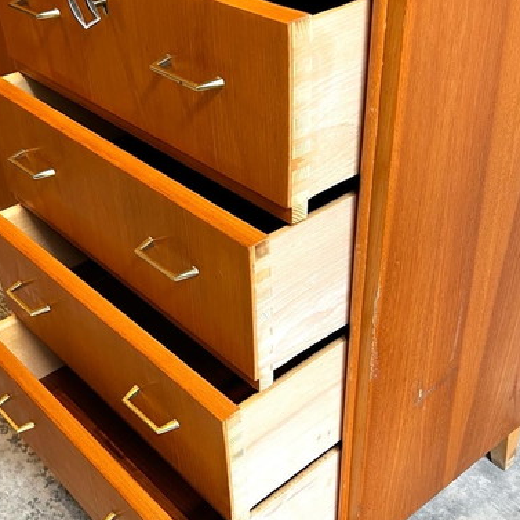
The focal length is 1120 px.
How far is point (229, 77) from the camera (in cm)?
124.1
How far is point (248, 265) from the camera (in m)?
1.259
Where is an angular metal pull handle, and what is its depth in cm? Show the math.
Position in the image: (181, 80)
Opposite edges: (151, 65), (218, 88)
Size in the image = √((218 - 151)² + (88 - 65)²) = 71 px
True size ≈ 8.5 cm
Distance from the camera = focal length · true size / size in the image = 1120 · 8.5 / 71 = 134.1 cm
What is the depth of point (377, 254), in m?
1.329
